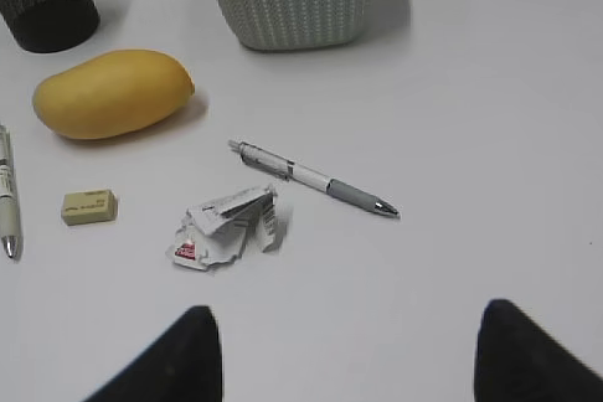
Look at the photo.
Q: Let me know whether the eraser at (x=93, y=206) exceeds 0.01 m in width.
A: Yes
